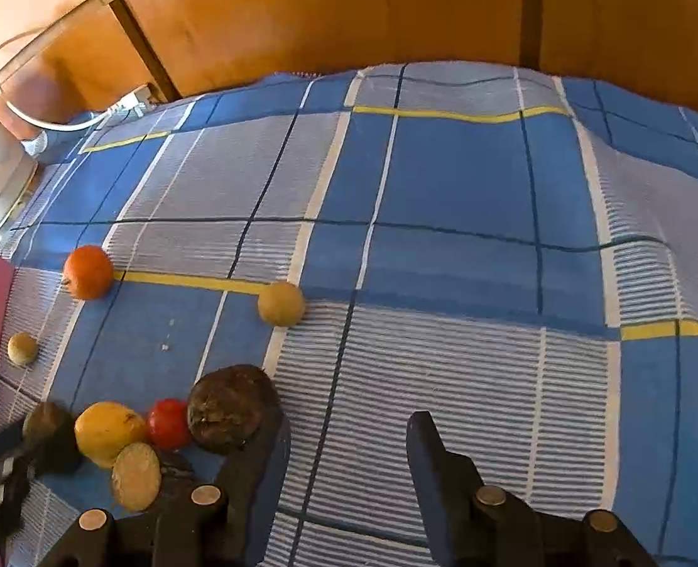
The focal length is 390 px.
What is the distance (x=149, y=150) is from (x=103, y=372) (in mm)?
220

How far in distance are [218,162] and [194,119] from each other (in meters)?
0.090

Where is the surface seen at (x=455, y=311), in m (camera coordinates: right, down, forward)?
(0.052, 0.013, 0.184)

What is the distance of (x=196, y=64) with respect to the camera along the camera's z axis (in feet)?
1.147

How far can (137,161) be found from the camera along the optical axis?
317 mm

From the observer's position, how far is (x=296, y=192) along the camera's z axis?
24.5 cm

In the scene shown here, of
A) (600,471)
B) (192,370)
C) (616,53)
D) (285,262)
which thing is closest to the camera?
(600,471)

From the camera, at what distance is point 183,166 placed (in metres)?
0.291

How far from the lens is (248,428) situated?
15.4 centimetres

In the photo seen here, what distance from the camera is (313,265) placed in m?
0.214

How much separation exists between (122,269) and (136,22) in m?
0.288

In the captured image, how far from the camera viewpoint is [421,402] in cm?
16.5

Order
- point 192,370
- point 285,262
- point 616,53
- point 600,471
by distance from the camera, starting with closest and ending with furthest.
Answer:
point 600,471
point 192,370
point 285,262
point 616,53

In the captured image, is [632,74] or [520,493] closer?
[520,493]

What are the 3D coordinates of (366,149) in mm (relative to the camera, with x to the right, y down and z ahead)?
(12, -91, 253)

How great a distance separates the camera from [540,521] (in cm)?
6.8

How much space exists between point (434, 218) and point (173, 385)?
0.174 meters

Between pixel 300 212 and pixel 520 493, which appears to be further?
pixel 300 212

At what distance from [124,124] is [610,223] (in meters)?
0.477

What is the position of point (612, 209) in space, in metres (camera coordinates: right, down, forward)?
(0.144, -0.044, 0.175)

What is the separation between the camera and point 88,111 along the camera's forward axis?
41.2cm

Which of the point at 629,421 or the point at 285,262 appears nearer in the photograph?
the point at 629,421

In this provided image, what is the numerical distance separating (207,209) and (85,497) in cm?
20.8
